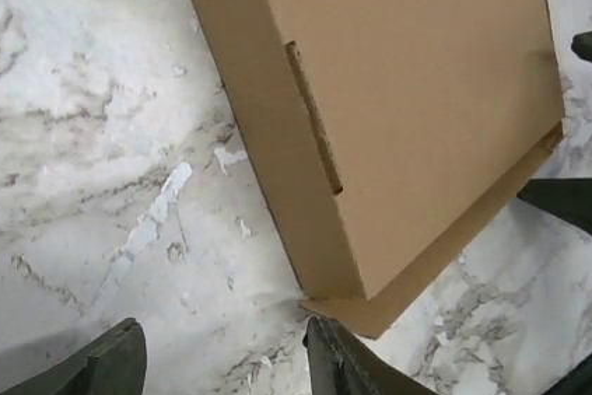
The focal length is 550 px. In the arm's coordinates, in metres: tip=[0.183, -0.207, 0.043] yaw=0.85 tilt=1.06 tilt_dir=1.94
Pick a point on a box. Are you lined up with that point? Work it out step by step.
Box: pixel (382, 44)
Going straight down, the gripper lands at: (160, 319)
Offset right in the picture ≈ 0.068 m
Offset up in the picture ≈ 0.095 m
Picture right, in the arm's axes = (cos(yaw), sin(yaw)) = (cos(0.85), sin(0.85)) = (0.660, 0.751)
Picture up, in the arm's axes = (-sin(yaw), cos(yaw)) = (-0.751, 0.660)
Move = offset right · picture right + offset up · picture up = 0.068 · (0.660, 0.751) + 0.095 · (-0.751, 0.660) = (-0.026, 0.114) m
New position = tip + move = (0.183, -0.207) + (-0.026, 0.114) = (0.157, -0.093) m
Length of the move = √((-0.026)² + 0.114²) = 0.117 m
Lined up (within 0.02 m)? 0.117 ≥ 0.02, so no
